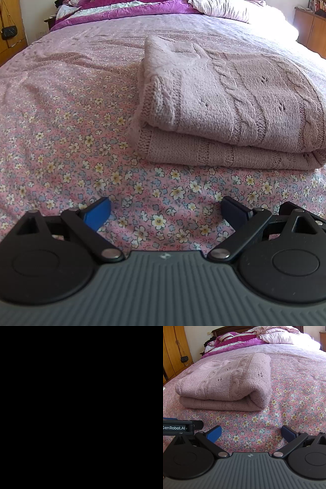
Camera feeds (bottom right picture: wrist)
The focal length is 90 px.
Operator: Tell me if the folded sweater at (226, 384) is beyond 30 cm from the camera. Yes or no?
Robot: No
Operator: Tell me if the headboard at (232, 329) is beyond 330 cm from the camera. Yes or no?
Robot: No
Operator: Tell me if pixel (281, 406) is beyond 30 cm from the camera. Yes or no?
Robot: No
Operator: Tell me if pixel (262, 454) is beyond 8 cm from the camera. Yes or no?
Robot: No
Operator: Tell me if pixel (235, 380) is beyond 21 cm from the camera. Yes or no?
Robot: No
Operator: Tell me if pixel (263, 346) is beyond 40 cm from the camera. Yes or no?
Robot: Yes
